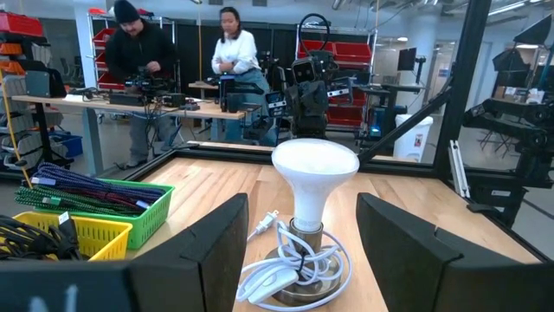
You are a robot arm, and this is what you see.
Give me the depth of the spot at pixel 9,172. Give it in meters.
approximately 2.352 m
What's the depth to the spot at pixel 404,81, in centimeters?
approximately 376.1 cm
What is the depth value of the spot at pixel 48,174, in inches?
approximately 15.3 in
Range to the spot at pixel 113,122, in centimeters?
approximately 418.7 cm
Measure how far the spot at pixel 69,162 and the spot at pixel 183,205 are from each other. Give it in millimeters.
approximately 2922 mm
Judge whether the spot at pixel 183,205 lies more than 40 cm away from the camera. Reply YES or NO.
YES
